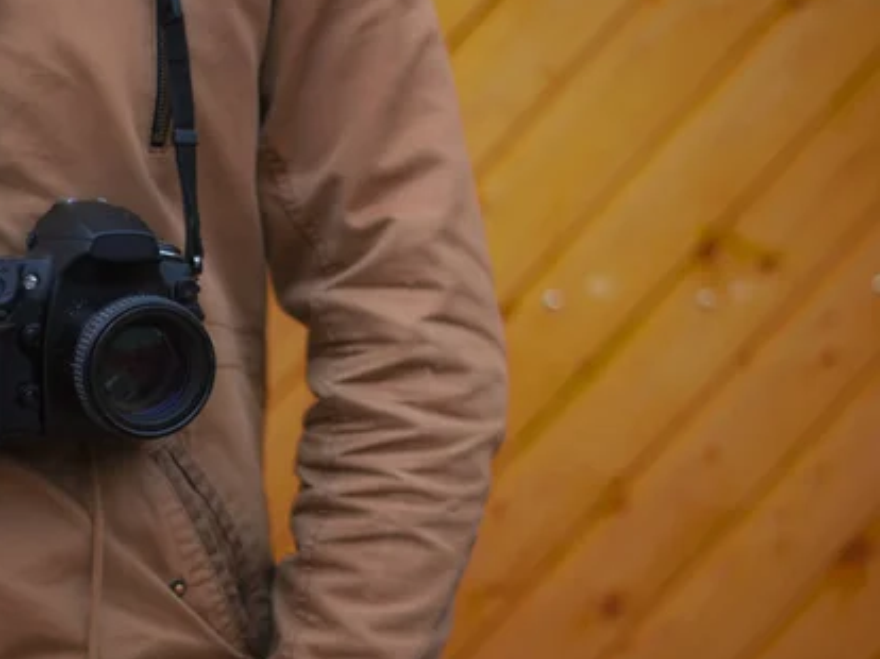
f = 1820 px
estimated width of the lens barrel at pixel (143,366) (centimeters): 6.7
